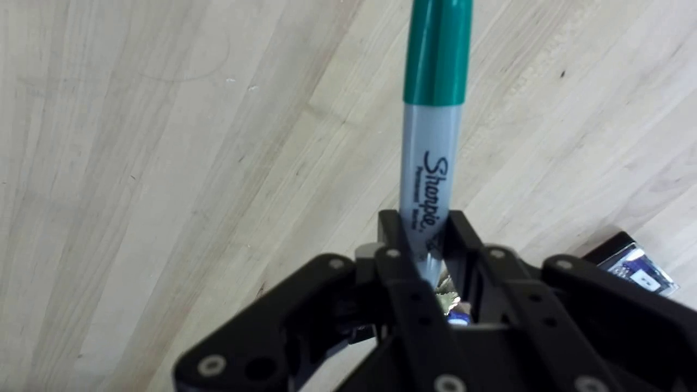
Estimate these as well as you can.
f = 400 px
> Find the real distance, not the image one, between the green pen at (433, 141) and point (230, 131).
8.1 inches
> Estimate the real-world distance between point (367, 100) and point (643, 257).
12.4 inches
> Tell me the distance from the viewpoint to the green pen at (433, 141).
5.6 inches
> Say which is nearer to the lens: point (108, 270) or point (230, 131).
point (230, 131)
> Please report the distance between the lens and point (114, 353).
18.1 inches
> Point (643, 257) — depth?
15.3 inches
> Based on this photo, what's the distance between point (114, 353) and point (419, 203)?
18.3 inches
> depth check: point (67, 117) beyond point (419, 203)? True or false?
true
